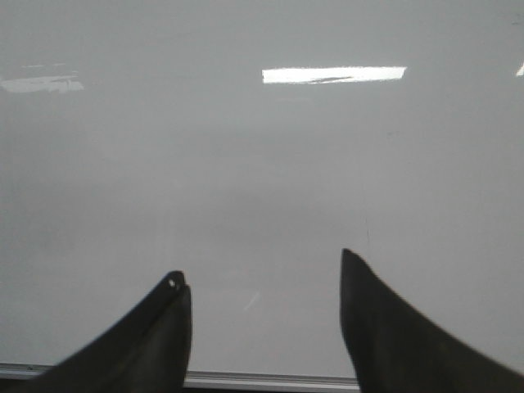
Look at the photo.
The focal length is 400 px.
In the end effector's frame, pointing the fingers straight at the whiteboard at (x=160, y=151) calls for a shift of 9.8 cm left and 3.2 cm down.
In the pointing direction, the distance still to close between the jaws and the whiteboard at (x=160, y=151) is 26.9 cm.
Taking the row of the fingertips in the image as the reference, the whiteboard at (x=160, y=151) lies above it.
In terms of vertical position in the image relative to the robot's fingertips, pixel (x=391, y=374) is further down.
